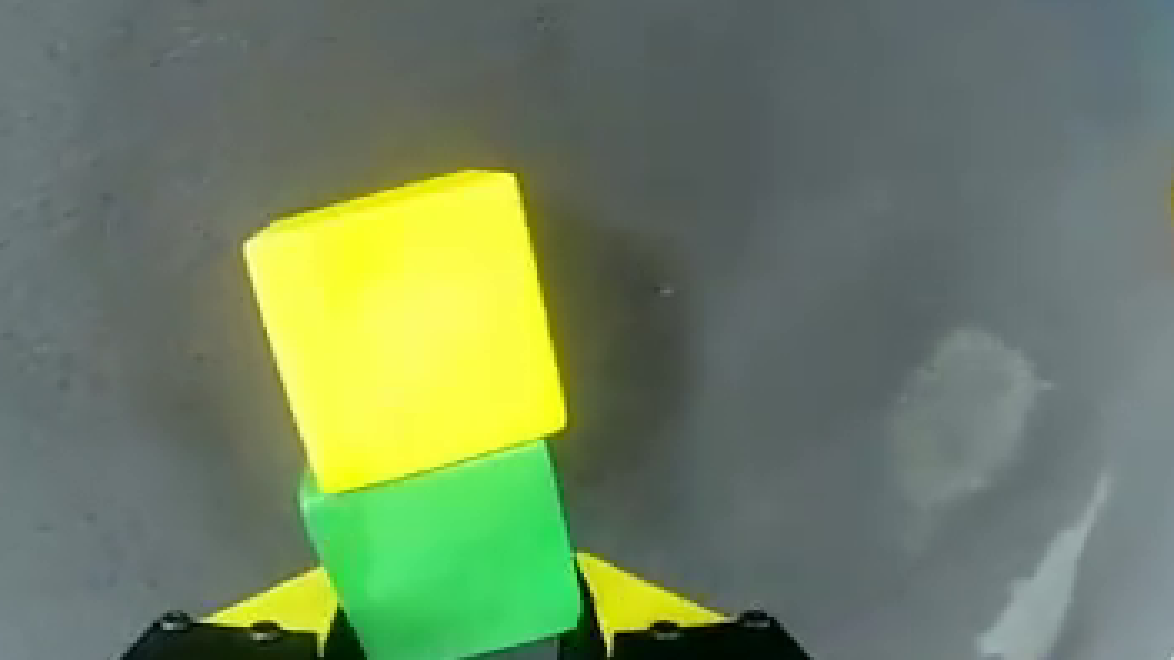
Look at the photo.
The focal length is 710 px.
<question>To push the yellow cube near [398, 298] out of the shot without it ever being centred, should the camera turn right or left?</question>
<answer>right</answer>
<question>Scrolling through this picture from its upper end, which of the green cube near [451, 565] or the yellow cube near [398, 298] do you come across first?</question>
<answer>the yellow cube</answer>
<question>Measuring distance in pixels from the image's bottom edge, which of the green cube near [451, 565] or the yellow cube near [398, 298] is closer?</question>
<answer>the green cube</answer>
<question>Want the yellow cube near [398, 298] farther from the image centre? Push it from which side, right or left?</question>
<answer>right</answer>
